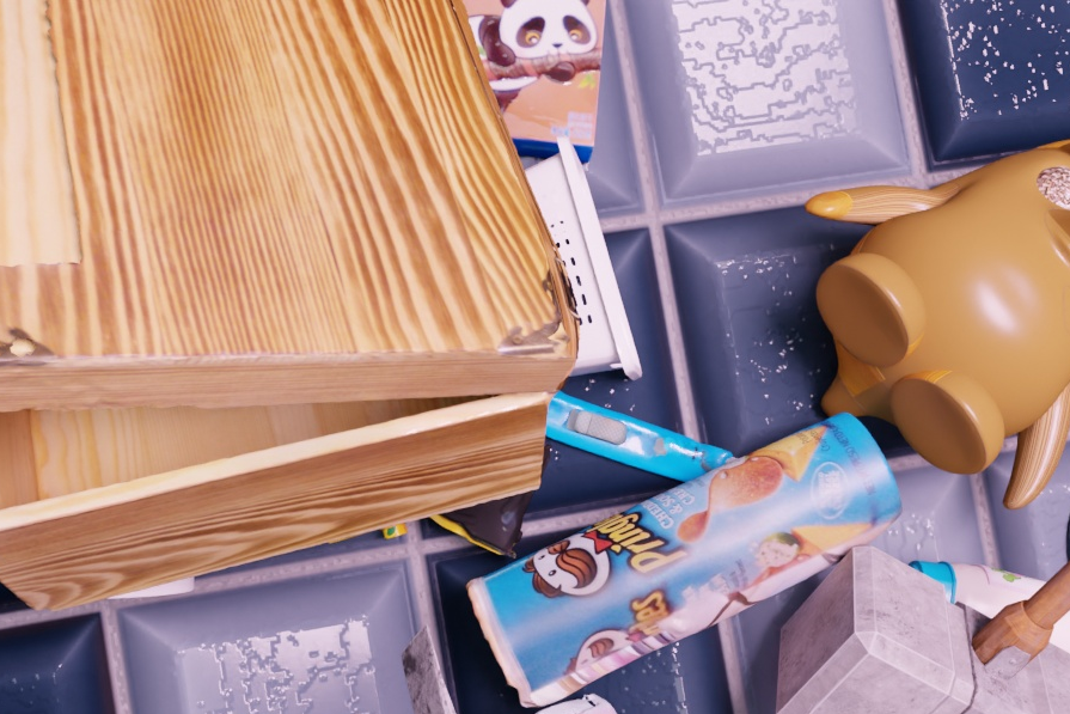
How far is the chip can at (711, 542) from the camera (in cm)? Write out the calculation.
Edges: (493, 652), (889, 466)
Physical span parallel to the image plane ≈ 23.7 cm
Apparent span = √((889 − 493)² + (652 − 466)²) = 438 px
Focal length ≈ 1100 px
Depth = focal length × physical span / apparent span = 1100 × 23.7 / 438 = 59.5 cm
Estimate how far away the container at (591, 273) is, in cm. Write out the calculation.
Edges: (562, 136), (633, 379)
Physical span parallel to the image plane ≈ 13.9 cm
Apparent span = √((633 − 562)² + (379 − 136)²) = 253 px
Depth = focal length × physical span / apparent span = 1100 × 13.9 / 253 = 60.4 cm
